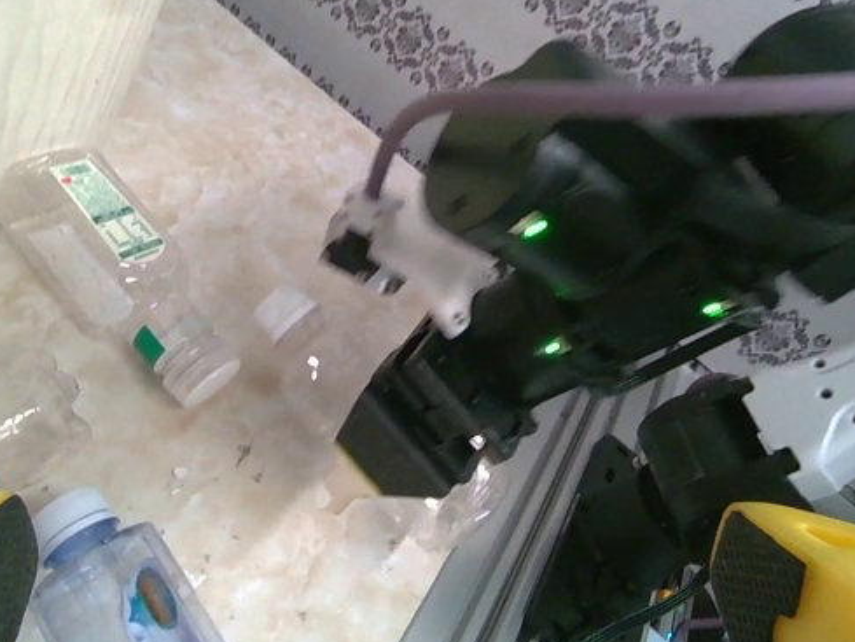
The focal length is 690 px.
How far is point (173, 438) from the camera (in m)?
0.374
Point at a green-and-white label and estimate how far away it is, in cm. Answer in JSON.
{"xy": [125, 230], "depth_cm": 37.6}
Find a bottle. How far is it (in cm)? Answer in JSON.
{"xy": [74, 221], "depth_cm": 37.1}
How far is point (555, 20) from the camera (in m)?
0.654
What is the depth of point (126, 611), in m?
0.284
